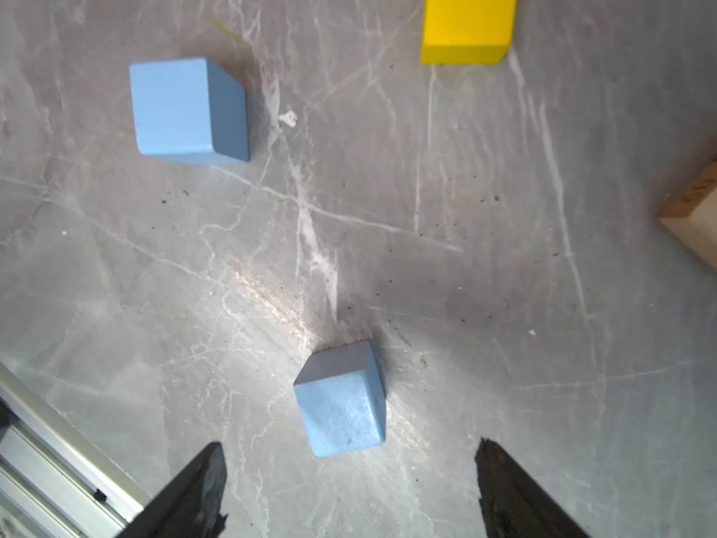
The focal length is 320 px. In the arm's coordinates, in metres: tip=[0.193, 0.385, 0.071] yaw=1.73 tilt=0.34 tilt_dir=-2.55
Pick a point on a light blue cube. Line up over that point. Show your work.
Light blue cube: at (186, 96)
Where the gripper would land: (359, 404)
Gap right in the image ≈ -0.061 m
Gap up in the image ≈ 0.105 m
Image right, in the arm's axes = (cos(yaw), sin(yaw)) = (cos(1.73), sin(1.73)) = (-0.159, 0.987)
Image up, in the arm's axes = (-sin(yaw), cos(yaw)) = (-0.987, -0.159)
Move = gap right · image right + gap up · image up = -0.061 · (-0.159, 0.987) + 0.105 · (-0.987, -0.159) = (-0.094, -0.077) m
Goal = tip + move = (0.193, 0.385) + (-0.094, -0.077) = (0.099, 0.308) m
Length of the move = √((-0.094)² + (-0.077)²) = 0.122 m
Lined up already (within 0.02 m)? 0.122 ≥ 0.02, so no
